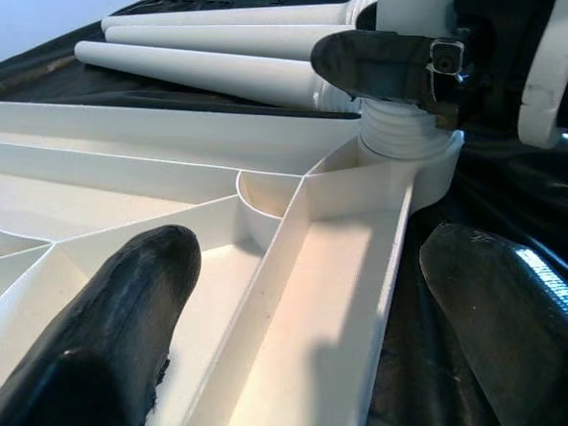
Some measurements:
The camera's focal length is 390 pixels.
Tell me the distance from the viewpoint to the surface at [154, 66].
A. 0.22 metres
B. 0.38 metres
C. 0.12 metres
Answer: B
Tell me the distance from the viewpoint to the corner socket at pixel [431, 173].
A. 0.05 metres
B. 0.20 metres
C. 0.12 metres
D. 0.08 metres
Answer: B
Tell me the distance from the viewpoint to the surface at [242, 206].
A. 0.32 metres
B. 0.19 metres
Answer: B
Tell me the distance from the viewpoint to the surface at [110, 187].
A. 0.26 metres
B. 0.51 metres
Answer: A
